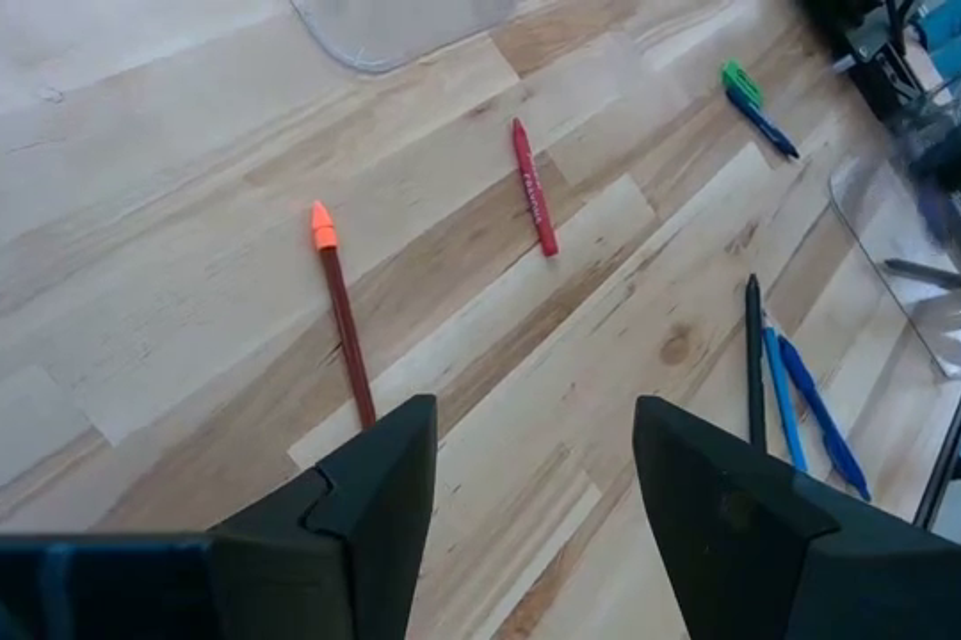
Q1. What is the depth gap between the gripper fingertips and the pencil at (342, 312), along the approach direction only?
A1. 16.5 cm.

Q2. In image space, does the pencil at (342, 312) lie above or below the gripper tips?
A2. Above.

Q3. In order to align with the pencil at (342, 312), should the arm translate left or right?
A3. Left.

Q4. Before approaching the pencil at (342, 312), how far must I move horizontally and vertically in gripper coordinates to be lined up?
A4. Left by 8.3 cm, then down by 3.3 cm.

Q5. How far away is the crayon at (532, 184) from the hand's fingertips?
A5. 25.9 cm.

